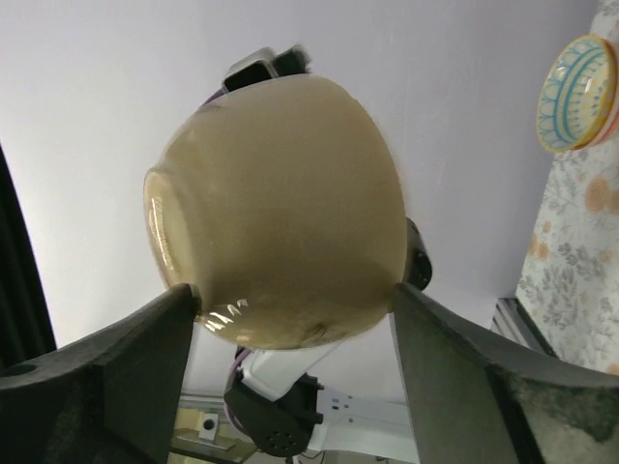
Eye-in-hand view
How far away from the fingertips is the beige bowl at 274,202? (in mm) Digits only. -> 41
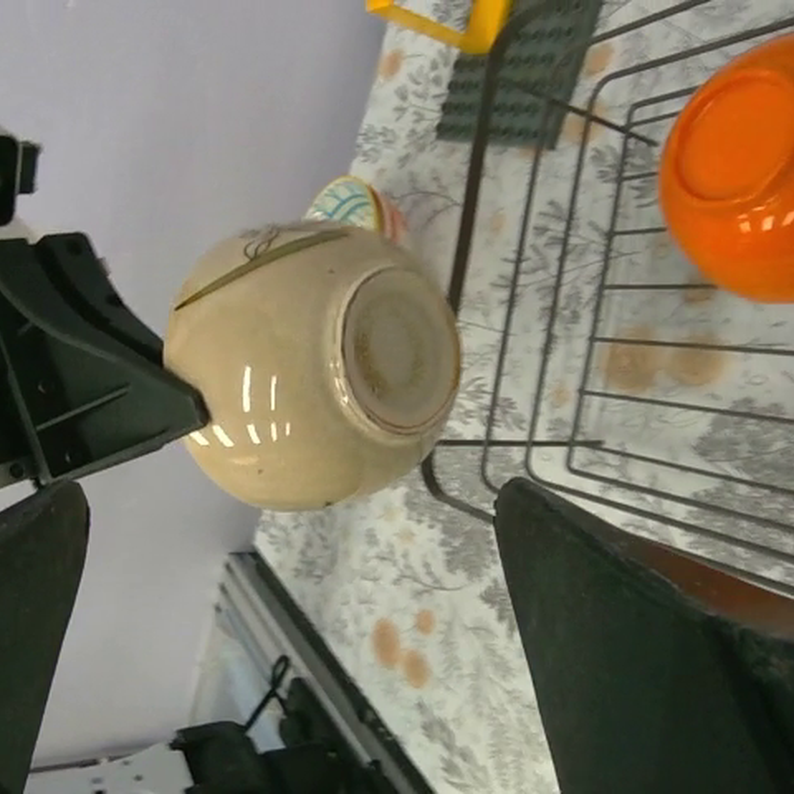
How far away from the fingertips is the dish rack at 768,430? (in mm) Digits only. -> 295
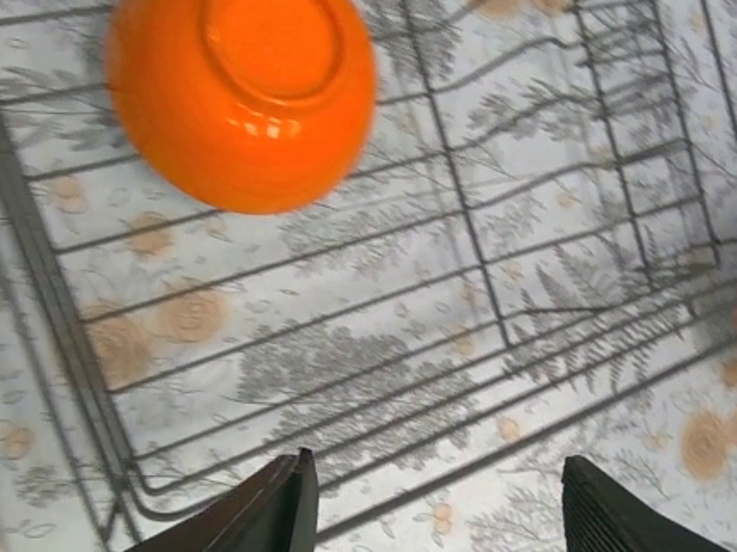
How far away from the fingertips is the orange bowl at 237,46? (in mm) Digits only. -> 200
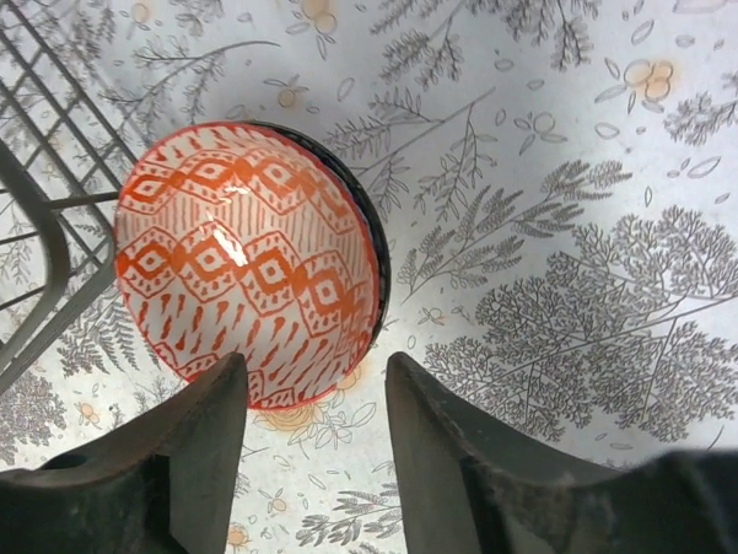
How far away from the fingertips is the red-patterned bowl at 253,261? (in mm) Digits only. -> 40
